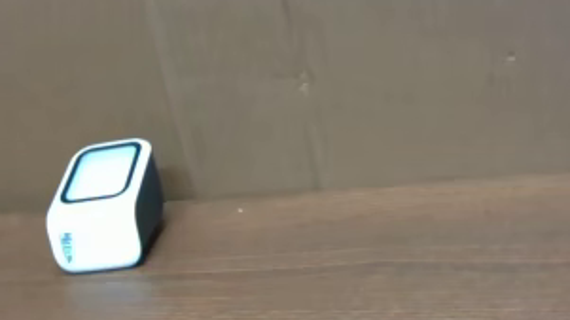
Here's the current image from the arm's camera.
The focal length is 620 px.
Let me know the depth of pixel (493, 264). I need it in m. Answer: 0.462
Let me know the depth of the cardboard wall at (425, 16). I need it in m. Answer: 0.568
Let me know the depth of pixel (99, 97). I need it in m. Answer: 0.690
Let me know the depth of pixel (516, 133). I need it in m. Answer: 0.585
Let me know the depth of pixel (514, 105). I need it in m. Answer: 0.576
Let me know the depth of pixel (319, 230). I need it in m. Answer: 0.567
